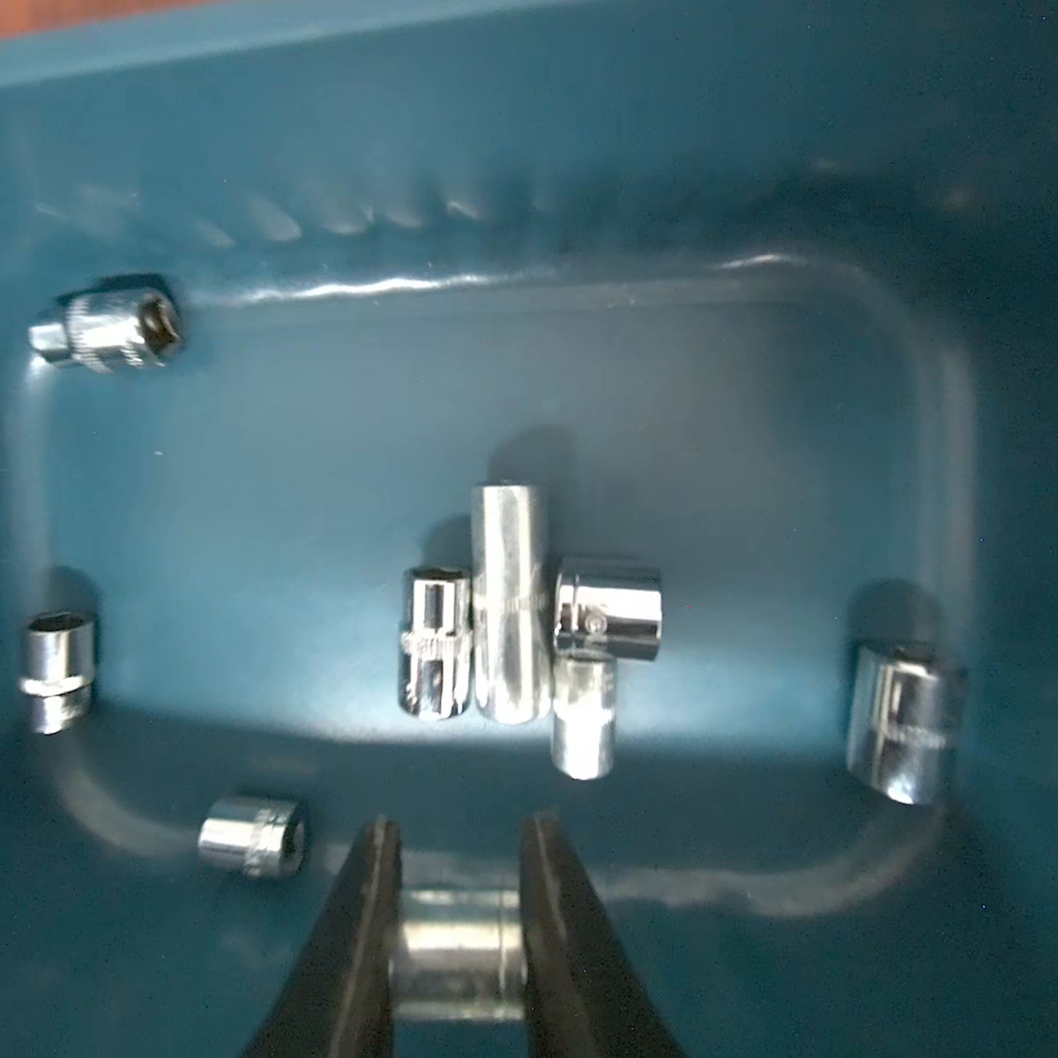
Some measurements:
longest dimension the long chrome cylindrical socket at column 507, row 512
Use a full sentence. Tip to tip, the long chrome cylindrical socket at column 507, row 512 measures about 4.8 cm.
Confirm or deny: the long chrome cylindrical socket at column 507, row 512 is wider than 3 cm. No
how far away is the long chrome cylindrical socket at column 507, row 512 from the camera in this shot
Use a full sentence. Measured from the camera, the long chrome cylindrical socket at column 507, row 512 is 12.2 cm away.
